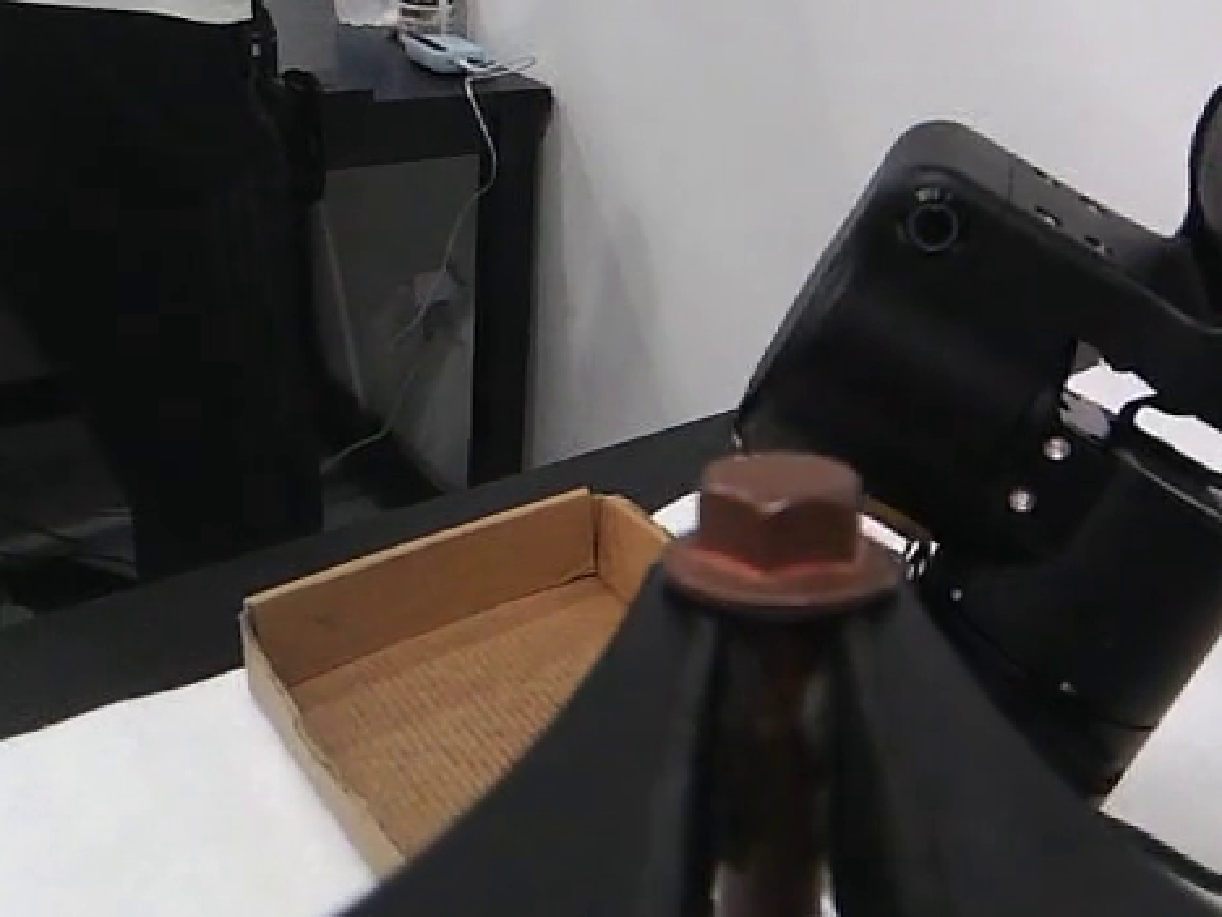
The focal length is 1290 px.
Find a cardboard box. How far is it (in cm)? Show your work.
Pixel: (432, 643)
Endpoints: (291, 754), (645, 518)
Size in pixels = √((645 − 291)² + (754 − 518)²) = 425 px
True size ≈ 16.7 cm
Distance from the camera = focal length × true size / size in pixels = 1290 × 16.7 / 425 = 50.7 cm
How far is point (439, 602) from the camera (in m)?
0.52
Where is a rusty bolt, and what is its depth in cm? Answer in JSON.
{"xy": [779, 518], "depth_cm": 10.4}
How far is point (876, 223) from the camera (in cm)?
25.7
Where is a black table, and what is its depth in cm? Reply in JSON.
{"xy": [406, 108], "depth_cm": 145.6}
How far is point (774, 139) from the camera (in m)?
1.17
